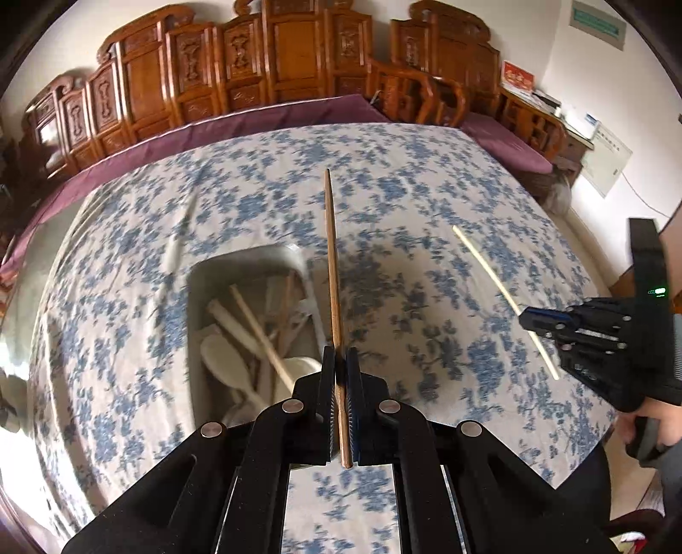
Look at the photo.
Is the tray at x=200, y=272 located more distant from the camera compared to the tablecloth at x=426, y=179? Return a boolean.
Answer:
False
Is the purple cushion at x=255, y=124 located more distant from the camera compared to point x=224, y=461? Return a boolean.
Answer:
True
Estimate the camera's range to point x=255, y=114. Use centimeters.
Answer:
84.7 cm.
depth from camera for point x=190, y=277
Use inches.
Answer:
9.3 in.
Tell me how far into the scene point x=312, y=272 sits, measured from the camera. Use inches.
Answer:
12.3 in.
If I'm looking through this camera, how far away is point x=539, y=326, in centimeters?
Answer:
18.2 cm.
